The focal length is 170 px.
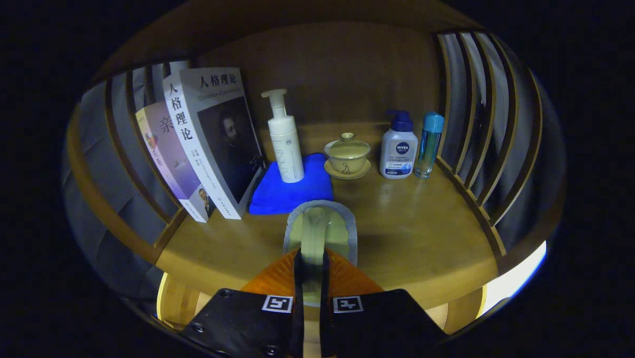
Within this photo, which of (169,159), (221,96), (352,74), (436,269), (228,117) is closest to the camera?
(436,269)

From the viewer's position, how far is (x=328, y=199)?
0.259 metres

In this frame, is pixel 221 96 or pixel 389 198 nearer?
pixel 221 96

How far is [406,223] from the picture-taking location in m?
0.218

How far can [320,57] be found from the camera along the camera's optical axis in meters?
0.244

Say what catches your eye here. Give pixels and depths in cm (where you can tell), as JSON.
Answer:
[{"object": "counter", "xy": [413, 233], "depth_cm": 20.2}, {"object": "white pump bottle", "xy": [284, 139], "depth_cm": 25.3}, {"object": "slatted side rail", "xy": [132, 158]}, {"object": "dark blue pump", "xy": [401, 122], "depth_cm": 23.7}, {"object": "teal cap", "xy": [434, 122], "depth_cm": 22.1}, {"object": "folded blue cloth", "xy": [285, 193], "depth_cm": 26.7}]

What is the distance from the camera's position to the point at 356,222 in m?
0.235

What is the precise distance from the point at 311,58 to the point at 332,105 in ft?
0.394

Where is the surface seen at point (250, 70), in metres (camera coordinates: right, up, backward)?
(-0.130, 0.245, -0.258)

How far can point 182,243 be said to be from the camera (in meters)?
0.209

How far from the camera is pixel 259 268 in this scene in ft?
0.598

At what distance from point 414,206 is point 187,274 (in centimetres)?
37.2

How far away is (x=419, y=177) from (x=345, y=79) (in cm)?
25.6

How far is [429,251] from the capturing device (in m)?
0.171

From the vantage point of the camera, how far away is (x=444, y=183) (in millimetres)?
274

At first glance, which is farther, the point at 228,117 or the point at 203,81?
the point at 228,117

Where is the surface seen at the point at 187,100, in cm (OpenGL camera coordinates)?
(-14.5, 10.3, -13.4)

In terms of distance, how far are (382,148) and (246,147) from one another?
24.2cm
